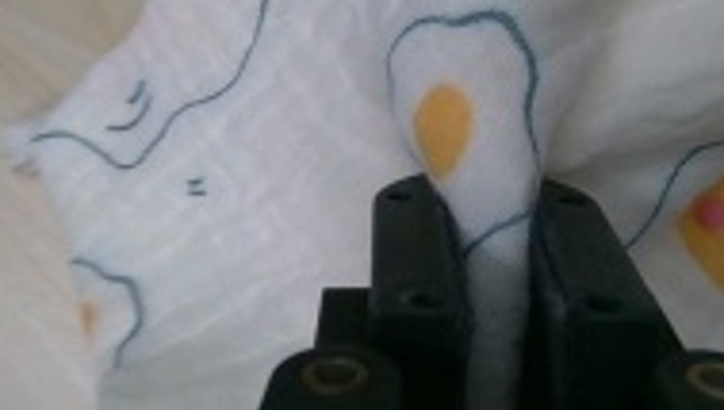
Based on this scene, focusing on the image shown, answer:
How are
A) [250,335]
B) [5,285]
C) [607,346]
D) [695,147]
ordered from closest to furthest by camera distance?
[607,346]
[695,147]
[250,335]
[5,285]

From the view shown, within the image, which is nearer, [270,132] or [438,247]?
[438,247]

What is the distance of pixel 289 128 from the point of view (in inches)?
4.11

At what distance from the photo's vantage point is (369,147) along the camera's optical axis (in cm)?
9.7

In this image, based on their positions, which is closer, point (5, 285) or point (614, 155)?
point (614, 155)

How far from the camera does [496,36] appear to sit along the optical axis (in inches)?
3.20

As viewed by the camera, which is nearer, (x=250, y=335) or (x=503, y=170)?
(x=503, y=170)

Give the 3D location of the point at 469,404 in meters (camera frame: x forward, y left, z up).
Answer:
(0.085, -0.011, -0.020)

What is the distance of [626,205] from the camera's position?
94 millimetres

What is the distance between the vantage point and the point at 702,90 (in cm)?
8.3

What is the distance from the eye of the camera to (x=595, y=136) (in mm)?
86

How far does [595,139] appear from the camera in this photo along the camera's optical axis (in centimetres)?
8.6

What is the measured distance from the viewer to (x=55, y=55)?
0.596 ft

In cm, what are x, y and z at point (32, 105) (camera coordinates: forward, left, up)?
(18.1, 7.0, 2.1)

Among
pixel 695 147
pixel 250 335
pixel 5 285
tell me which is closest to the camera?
pixel 695 147

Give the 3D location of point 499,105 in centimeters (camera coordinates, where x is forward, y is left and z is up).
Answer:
(8.1, -1.4, 1.0)

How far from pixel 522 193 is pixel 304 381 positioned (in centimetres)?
3.0

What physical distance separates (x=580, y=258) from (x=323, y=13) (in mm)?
43

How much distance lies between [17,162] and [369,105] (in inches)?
4.37

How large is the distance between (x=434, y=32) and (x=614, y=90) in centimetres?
1.9

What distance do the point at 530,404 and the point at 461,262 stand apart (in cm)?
1.5

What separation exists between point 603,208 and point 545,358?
0.025 m

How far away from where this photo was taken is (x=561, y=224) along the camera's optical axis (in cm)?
8.3
